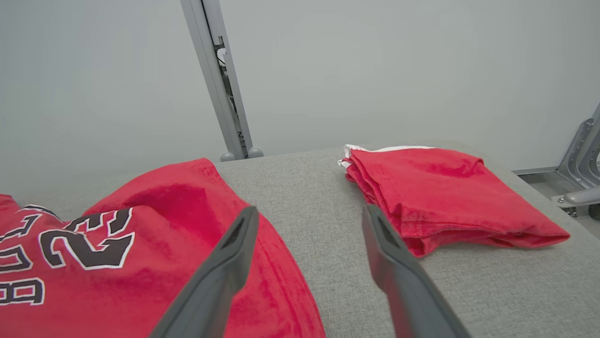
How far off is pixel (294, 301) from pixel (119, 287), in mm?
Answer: Around 136 millimeters, point to point.
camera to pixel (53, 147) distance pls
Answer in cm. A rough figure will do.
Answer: About 65 centimeters.
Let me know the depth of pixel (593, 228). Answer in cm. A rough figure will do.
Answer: 65 centimeters from the camera.
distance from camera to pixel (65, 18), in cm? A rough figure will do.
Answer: Maybe 52 centimeters.
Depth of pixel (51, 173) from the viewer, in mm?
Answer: Around 679 millimeters.
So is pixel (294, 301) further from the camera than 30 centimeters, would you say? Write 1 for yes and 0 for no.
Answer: 0
